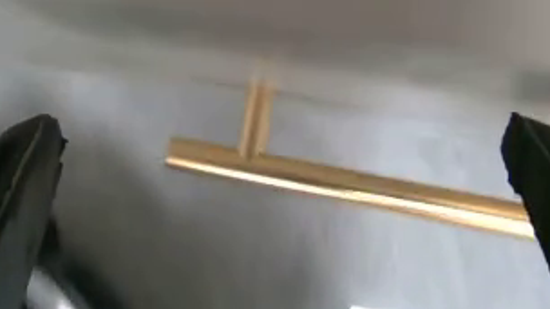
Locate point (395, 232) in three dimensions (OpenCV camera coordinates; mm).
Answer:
(128, 83, 645)

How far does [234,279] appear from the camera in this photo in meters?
0.647

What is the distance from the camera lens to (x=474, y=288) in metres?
0.643

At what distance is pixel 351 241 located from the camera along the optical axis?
25.38 inches

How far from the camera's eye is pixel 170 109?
64.9 centimetres

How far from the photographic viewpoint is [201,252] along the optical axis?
2.125 feet

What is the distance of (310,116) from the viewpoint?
25.68 inches

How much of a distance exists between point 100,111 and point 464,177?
0.405 meters

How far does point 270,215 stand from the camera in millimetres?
645

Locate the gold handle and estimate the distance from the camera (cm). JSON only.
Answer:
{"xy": [364, 190], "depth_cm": 29.5}

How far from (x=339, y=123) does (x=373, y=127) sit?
0.122ft

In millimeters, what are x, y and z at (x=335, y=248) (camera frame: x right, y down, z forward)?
(64, 101, 645)

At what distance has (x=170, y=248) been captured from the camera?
0.648 meters

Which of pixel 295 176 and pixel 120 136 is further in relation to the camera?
pixel 120 136

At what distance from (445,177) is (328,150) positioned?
13.0 centimetres

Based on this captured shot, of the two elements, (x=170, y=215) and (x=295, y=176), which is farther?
(x=170, y=215)

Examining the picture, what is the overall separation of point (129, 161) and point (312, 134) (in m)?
0.203
